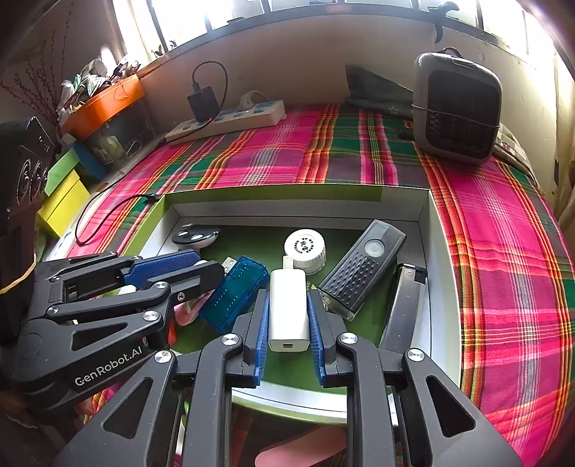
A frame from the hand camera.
Tell me the distance between the camera and the white round cap. Reply in plain English.
Answer:
I'd say 144 mm.
Would a 37 mm slot accommodate the white charger plug widthwise?
Answer:
Yes.
Let me know whether the white round cap exceeds 10 mm in width.
Answer:
Yes.
